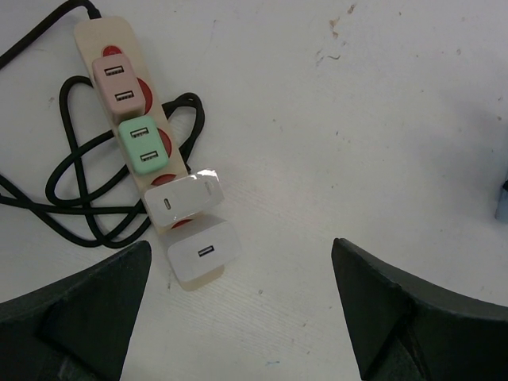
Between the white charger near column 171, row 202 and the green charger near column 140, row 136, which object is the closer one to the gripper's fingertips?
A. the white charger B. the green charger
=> A
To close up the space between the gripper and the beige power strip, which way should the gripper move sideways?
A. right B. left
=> B
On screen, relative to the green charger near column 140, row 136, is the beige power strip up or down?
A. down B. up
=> B
